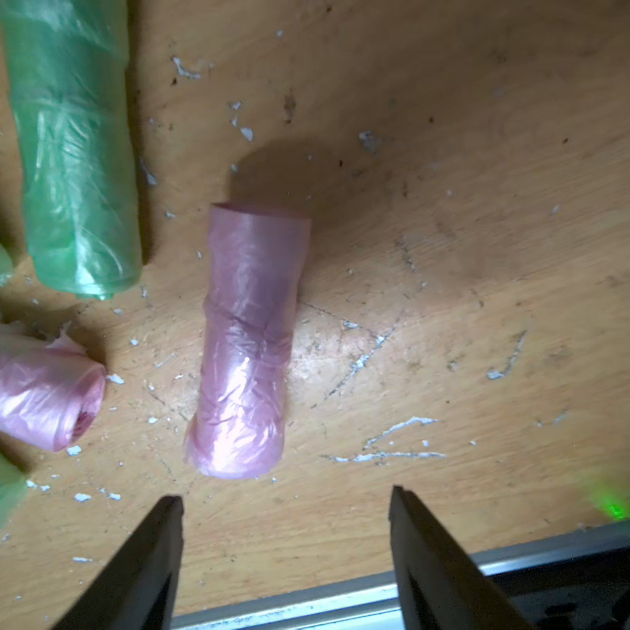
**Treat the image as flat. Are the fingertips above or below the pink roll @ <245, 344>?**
below

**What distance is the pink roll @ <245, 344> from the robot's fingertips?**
around 5.3 centimetres

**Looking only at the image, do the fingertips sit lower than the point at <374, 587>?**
no

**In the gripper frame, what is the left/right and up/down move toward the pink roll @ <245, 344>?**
left: 1.3 centimetres; up: 2.1 centimetres

